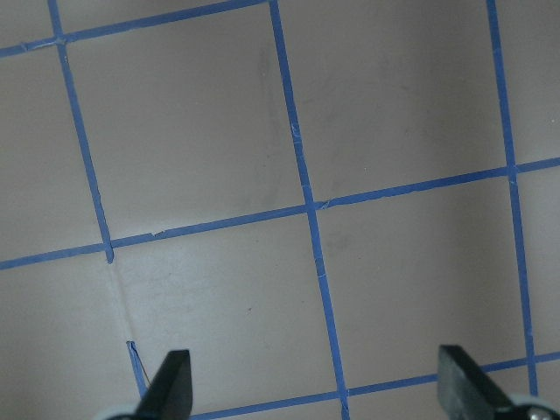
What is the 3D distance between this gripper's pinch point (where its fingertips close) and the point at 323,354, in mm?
371

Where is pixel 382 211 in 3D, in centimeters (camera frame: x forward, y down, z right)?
(48.3, 0.2, 12.0)

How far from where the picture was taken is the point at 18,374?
51.2 centimetres

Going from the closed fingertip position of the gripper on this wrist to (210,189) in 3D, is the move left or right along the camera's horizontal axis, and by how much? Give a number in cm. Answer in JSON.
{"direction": "left", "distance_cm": 9.6}

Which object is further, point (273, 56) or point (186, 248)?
point (186, 248)

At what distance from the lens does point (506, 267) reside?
1.614 feet

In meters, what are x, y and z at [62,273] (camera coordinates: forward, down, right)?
(0.494, 0.077, -0.266)

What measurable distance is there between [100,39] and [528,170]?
0.515 meters

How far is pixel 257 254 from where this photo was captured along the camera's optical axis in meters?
0.490

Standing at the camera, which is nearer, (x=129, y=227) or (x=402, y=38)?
(x=402, y=38)

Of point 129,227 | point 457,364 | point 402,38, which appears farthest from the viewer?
point 129,227

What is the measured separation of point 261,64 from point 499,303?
1.326ft

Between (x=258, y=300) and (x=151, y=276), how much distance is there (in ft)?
0.436

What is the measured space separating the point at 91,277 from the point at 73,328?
7.0 cm

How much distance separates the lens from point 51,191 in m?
0.480

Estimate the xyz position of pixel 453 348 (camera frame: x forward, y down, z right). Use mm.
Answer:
(139, 48, 59)

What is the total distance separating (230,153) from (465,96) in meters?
0.277

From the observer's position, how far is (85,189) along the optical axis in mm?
480

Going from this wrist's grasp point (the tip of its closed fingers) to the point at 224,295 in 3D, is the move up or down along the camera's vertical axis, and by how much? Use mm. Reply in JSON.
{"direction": "down", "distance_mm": 47}

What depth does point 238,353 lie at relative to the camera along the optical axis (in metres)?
0.508

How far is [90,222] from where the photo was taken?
485 mm

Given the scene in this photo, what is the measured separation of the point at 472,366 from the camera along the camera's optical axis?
4.99 inches

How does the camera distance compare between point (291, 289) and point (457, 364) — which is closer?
point (457, 364)

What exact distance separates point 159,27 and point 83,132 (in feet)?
0.487

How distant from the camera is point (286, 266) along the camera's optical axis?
19.38 inches

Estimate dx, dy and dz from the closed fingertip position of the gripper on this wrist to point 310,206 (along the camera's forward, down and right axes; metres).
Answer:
(0.322, -0.061, 0.022)

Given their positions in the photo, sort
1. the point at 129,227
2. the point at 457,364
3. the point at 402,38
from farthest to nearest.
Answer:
the point at 129,227 > the point at 402,38 > the point at 457,364
